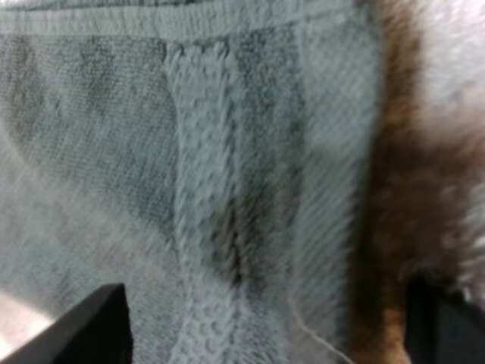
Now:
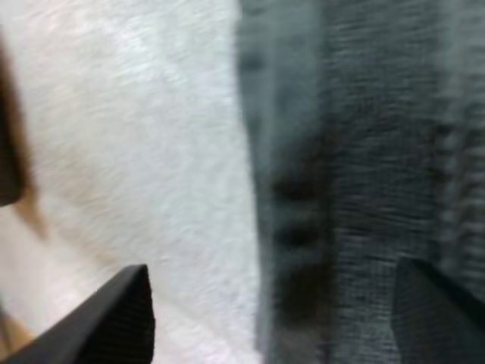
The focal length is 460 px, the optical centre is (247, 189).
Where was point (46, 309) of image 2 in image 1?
out of view
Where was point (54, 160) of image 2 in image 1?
out of view
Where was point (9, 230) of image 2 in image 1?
out of view
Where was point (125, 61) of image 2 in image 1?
out of view
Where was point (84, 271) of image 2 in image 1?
out of view
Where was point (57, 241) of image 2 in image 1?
out of view
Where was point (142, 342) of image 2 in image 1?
on the gripper
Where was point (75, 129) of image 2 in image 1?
out of view
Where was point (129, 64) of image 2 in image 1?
out of view
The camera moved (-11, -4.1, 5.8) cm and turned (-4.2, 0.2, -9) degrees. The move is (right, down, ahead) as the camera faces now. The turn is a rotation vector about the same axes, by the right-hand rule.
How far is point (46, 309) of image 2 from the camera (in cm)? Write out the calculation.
In image 1: out of view, so can't triangulate
Estimated depth ≈ 40.2 cm
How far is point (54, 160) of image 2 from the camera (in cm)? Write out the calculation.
In image 1: out of view, so can't triangulate
Estimated depth ≈ 29.5 cm
